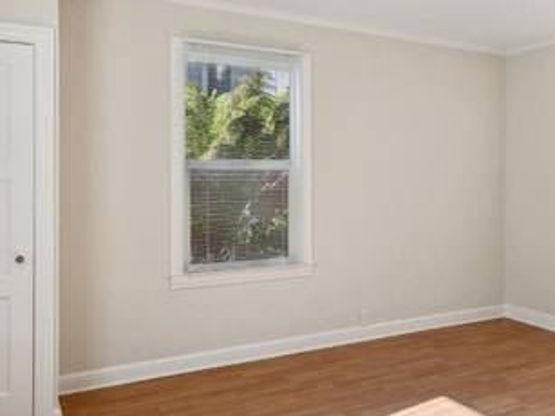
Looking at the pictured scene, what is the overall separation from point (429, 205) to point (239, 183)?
1.82m

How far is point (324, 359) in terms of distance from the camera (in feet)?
13.7

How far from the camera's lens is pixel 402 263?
4.80 m

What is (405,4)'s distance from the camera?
13.0ft

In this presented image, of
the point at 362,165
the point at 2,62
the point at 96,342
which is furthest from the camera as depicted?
the point at 362,165

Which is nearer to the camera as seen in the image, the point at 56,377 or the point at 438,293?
the point at 56,377

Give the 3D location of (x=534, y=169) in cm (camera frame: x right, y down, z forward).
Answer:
(239, -36, 501)

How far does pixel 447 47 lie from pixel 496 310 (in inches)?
101

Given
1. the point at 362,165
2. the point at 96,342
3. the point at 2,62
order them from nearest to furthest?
the point at 2,62
the point at 96,342
the point at 362,165

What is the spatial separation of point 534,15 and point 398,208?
1.86 meters

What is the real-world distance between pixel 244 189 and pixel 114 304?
1236 mm

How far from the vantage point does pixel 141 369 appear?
3.79 m

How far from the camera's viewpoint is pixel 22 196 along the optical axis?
2973mm

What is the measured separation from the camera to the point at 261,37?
413 centimetres

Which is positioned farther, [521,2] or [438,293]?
[438,293]

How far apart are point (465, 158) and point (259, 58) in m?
2.24

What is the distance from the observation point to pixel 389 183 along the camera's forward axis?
15.5ft

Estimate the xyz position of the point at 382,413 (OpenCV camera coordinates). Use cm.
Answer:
(62, 120, 324)

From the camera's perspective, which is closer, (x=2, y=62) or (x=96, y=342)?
(x=2, y=62)

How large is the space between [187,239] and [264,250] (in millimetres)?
639

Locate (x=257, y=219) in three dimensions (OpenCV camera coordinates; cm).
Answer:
(-15, 9, 426)

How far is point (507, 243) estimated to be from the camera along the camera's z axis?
5306mm

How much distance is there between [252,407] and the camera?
10.9ft
